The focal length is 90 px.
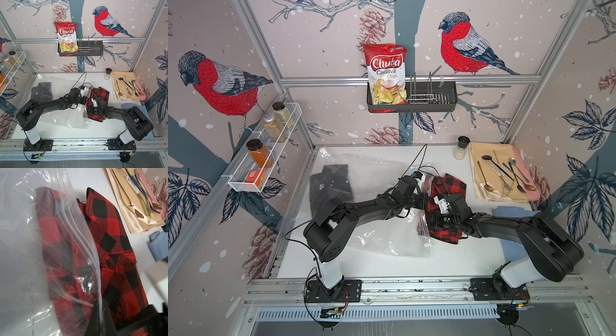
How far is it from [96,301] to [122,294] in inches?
4.82

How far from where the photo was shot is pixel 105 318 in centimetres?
6.9

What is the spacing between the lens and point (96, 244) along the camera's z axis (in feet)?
0.685

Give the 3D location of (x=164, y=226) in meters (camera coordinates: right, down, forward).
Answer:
(0.434, -0.129, 0.441)

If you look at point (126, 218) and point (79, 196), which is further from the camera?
point (126, 218)

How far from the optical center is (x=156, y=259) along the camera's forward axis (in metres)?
0.304

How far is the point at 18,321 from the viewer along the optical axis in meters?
0.138

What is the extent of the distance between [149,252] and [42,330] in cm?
34.8

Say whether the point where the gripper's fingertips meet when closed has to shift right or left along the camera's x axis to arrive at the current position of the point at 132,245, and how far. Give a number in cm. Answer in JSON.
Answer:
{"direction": "right", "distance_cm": 13.9}

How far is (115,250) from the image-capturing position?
213mm

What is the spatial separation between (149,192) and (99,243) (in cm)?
46.2

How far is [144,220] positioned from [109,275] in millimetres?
273

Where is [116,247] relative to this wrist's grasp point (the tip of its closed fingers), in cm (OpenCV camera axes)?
(6.2, -5.9, 12.0)

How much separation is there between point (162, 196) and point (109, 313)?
0.583m

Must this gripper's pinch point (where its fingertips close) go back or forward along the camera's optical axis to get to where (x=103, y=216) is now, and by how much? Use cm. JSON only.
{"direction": "forward", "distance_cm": 12.2}

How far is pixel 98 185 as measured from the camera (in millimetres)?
286

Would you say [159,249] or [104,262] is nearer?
[104,262]

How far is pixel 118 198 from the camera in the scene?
0.303 meters

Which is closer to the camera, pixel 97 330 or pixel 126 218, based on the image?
pixel 97 330

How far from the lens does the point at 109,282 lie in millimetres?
195

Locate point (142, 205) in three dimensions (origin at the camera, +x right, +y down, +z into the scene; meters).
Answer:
(0.249, -0.184, 0.359)

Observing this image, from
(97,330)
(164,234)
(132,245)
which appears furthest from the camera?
(164,234)

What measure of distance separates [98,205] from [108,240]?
79 millimetres

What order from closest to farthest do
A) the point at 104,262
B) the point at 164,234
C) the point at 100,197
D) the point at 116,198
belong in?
the point at 104,262, the point at 100,197, the point at 116,198, the point at 164,234

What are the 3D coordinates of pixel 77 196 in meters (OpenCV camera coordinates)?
(-0.014, -0.132, 0.241)

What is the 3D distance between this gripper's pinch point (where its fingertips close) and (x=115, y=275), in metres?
0.120

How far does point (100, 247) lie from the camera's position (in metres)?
0.208
